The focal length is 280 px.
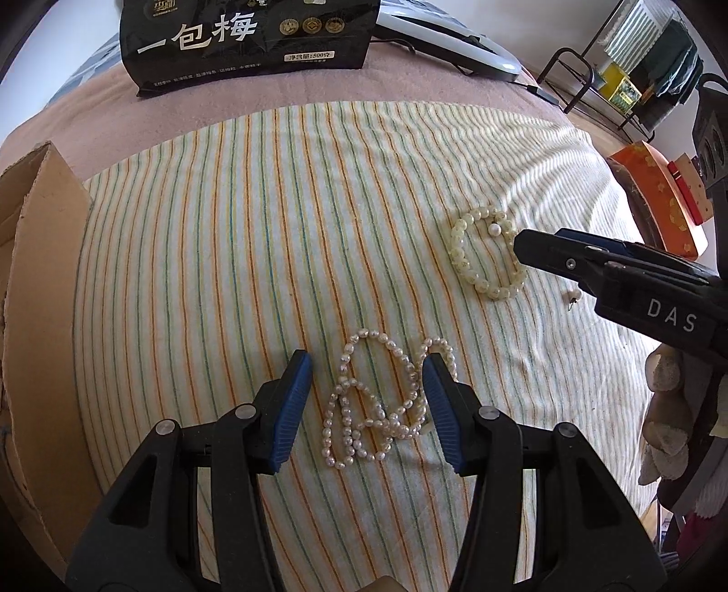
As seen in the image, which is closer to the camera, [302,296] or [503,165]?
[302,296]

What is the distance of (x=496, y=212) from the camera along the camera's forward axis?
0.550 ft

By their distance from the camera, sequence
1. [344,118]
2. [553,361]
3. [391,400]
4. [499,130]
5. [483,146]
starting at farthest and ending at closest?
1. [499,130]
2. [483,146]
3. [344,118]
4. [553,361]
5. [391,400]

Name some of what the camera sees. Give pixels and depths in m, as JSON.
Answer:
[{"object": "striped yellow-green cotton cloth", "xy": [318, 227], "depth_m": 0.143}]

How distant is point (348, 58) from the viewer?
0.666 feet

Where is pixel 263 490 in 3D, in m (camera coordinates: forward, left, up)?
(0.095, 0.045, -0.090)

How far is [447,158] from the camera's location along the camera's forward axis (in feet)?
0.590

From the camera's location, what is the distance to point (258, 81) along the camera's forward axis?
0.187 meters

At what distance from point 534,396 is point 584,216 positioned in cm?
18.6

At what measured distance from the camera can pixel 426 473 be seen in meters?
0.111

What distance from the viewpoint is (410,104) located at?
7.71 inches

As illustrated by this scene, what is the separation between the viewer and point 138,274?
114mm

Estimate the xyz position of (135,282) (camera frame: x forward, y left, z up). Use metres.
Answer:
(0.112, 0.122, 0.002)

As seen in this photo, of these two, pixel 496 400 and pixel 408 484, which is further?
pixel 496 400

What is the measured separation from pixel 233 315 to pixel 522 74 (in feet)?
1.837

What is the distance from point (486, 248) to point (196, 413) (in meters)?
0.180

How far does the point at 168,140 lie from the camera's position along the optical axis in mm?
140

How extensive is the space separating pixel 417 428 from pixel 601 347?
0.167m
